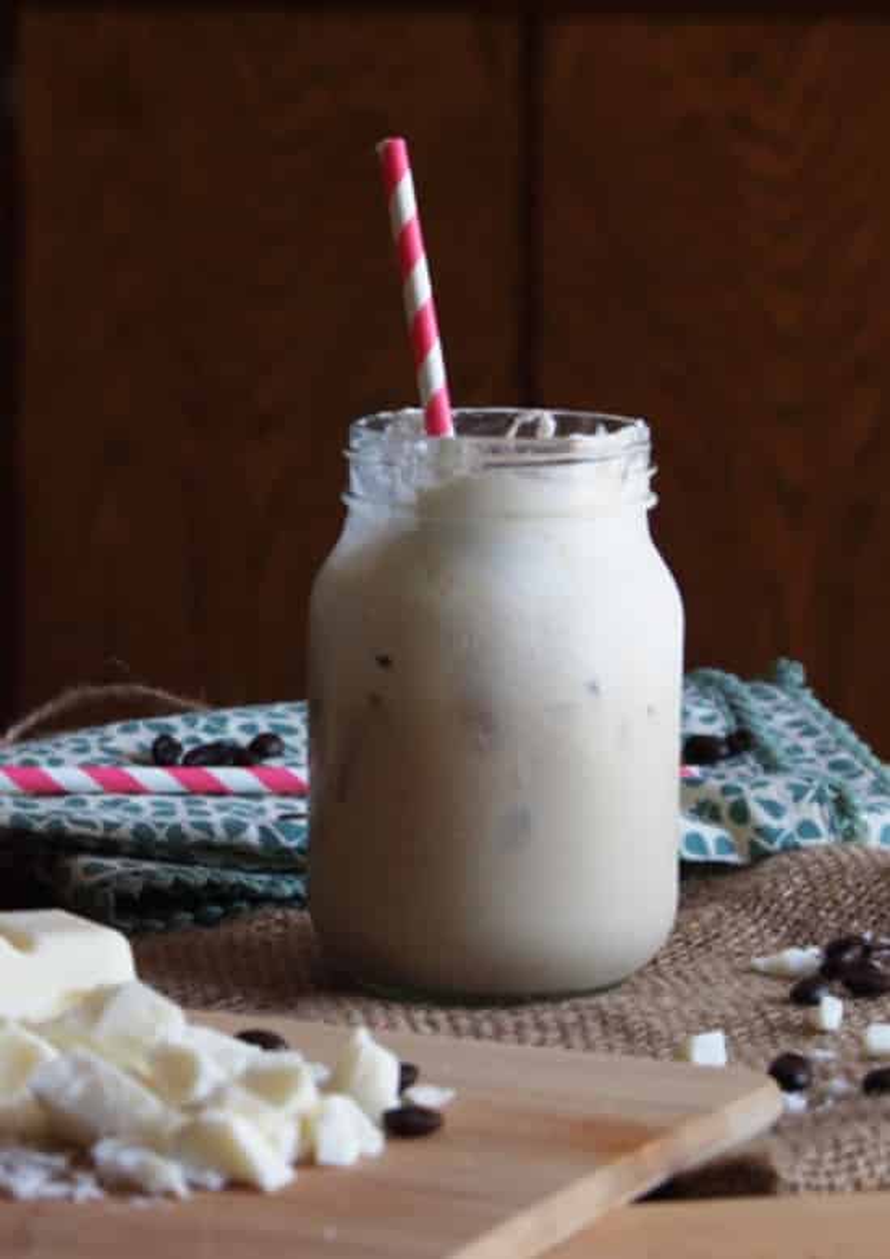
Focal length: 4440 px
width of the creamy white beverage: 0.08 meters
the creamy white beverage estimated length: 0.12 meters
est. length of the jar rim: 0.06 meters
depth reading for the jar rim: 0.97 meters
